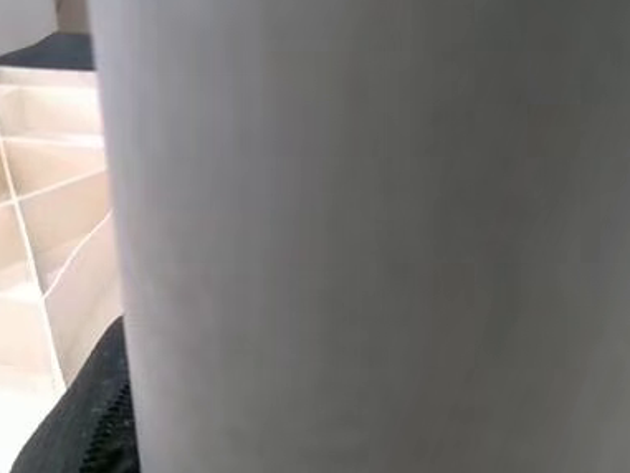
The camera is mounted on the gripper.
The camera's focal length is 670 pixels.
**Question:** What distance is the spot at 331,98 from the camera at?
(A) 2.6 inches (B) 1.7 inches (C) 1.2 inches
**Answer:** (B) 1.7 inches

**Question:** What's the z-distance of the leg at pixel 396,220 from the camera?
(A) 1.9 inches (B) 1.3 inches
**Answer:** (A) 1.9 inches

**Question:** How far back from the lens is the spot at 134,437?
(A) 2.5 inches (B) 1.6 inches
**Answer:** (A) 2.5 inches

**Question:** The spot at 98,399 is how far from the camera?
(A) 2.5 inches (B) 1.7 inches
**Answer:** (A) 2.5 inches

